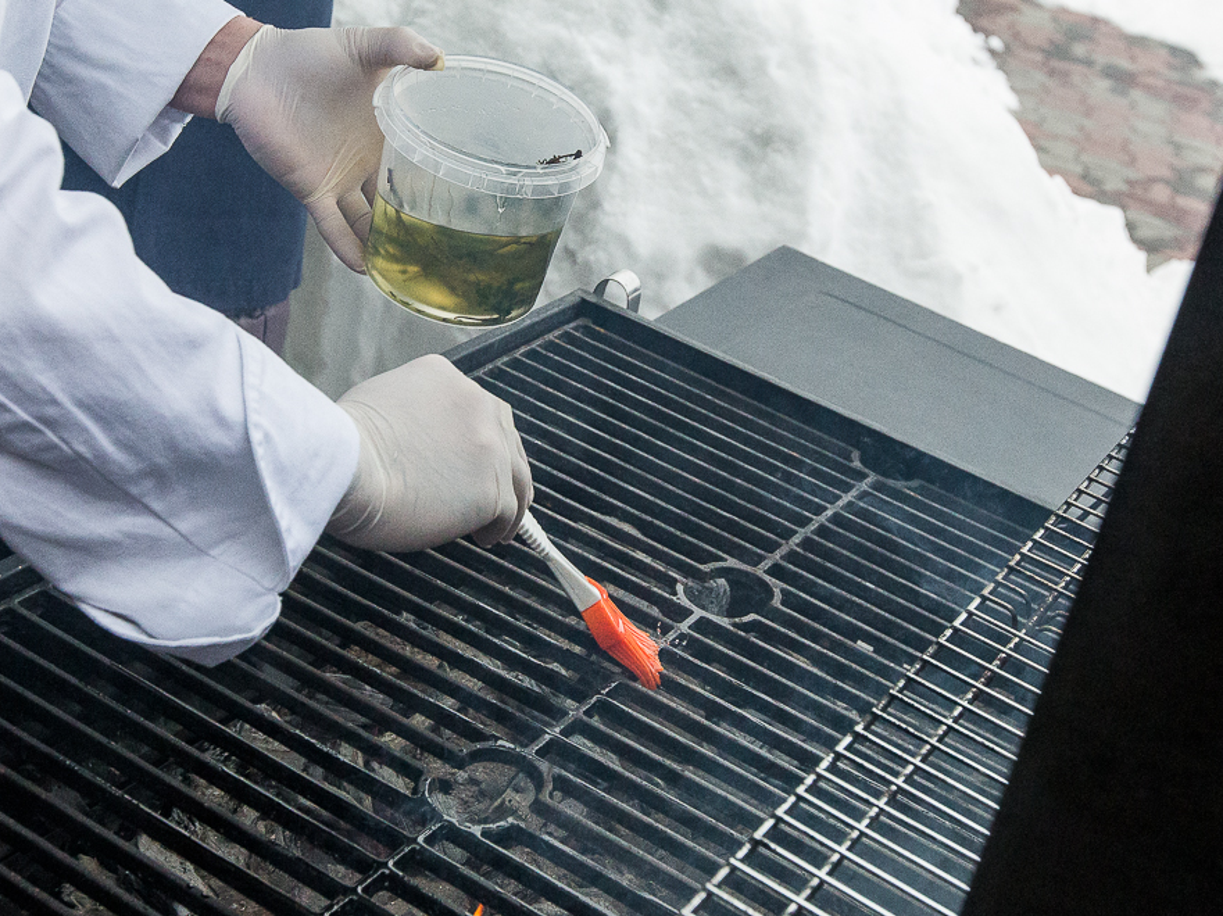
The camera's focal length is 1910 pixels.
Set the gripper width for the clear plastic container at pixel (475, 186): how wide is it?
129 millimetres
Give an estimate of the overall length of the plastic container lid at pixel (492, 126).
119 millimetres
